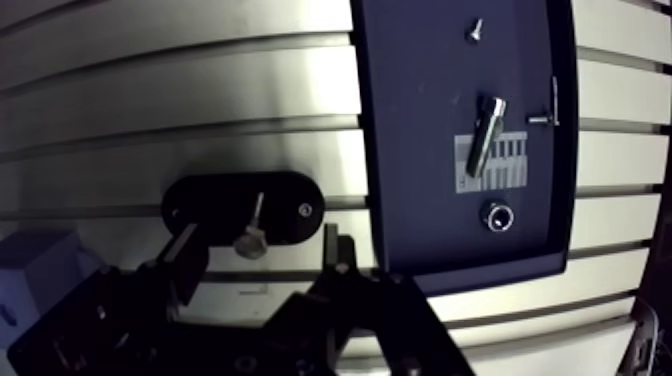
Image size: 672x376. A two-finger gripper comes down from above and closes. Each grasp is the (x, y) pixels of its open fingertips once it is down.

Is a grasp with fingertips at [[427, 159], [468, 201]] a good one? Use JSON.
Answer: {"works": false, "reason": "misses"}

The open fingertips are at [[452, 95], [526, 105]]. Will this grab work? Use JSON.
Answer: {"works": true}

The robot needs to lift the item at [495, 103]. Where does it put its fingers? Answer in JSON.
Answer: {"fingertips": [[459, 121], [501, 163]]}

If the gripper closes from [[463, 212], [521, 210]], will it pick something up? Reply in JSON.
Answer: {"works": true}

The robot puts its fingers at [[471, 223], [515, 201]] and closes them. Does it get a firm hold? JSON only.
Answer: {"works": true}

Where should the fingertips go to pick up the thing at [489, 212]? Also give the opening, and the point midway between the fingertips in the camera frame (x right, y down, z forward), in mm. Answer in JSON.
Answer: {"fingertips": [[473, 237], [513, 188]], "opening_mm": 41, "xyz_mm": [103, 9, 229]}

